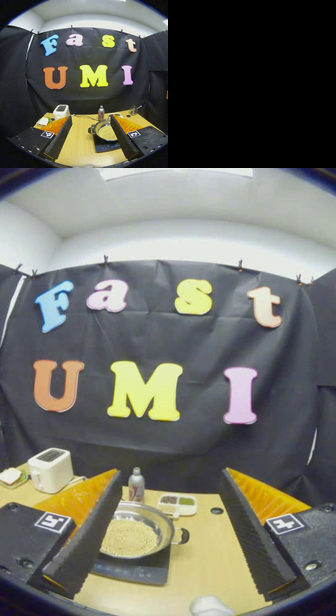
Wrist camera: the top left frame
Relative to the camera, the point at (89, 52) sits at a depth of 839 mm.
The camera sees the point at (30, 103) at a depth of 789 mm.
Seen from the camera, the point at (126, 53) lies at a depth of 834 mm.
The point at (86, 39) lies at roughly 822 mm from the camera.
The distance from the camera to the point at (145, 68) is 769 mm.
